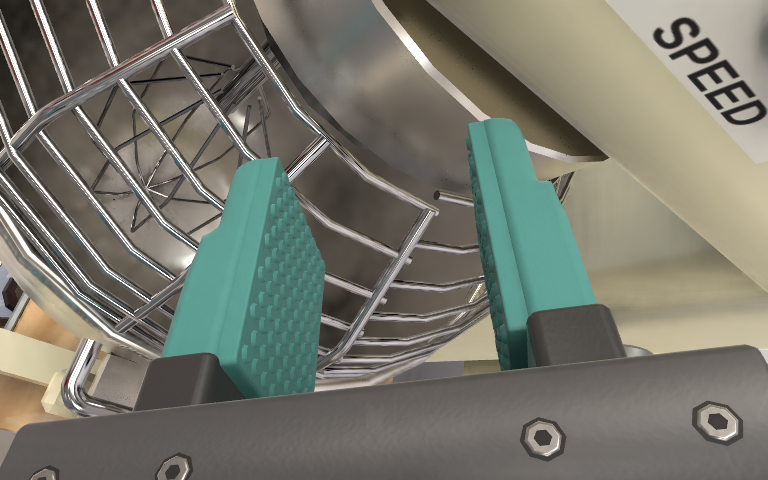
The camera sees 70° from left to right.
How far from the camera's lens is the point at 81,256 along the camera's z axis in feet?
1.781

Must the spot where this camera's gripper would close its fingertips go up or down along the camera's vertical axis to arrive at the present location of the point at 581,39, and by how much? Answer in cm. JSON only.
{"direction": "up", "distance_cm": 4.4}

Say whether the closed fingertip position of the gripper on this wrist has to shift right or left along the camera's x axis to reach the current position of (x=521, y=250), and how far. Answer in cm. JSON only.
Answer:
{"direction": "right", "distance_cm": 2.1}

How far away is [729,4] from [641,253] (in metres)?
0.256

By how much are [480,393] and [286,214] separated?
0.067m

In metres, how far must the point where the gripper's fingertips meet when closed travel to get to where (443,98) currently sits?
0.070

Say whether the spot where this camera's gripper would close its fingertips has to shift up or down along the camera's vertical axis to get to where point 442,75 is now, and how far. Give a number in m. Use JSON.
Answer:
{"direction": "up", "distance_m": 0.045}

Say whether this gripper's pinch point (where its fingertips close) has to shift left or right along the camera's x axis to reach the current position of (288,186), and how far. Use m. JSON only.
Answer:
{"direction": "left", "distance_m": 0.022}

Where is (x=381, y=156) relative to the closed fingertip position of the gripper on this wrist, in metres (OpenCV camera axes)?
(-0.002, -0.025, 0.095)

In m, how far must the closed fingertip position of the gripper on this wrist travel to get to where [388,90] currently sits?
0.075

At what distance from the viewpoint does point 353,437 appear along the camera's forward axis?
6.4 cm

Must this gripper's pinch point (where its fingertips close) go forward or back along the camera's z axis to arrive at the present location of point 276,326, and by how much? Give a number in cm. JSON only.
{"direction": "back", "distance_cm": 2.8}

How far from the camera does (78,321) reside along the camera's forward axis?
335mm

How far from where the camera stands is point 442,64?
18.1 centimetres

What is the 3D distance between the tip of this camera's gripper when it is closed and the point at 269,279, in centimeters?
3.9

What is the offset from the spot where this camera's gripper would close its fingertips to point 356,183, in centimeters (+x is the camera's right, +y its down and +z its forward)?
(-3.3, -5.8, 52.0)

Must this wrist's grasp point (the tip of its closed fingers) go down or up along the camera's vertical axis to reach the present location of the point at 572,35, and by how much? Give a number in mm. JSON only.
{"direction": "up", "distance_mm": 45}

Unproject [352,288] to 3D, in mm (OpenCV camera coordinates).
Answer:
(-14, 21, 239)

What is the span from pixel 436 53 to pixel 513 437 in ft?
0.477

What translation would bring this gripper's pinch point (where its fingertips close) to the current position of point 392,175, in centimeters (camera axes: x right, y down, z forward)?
(0.9, -6.3, 48.1)
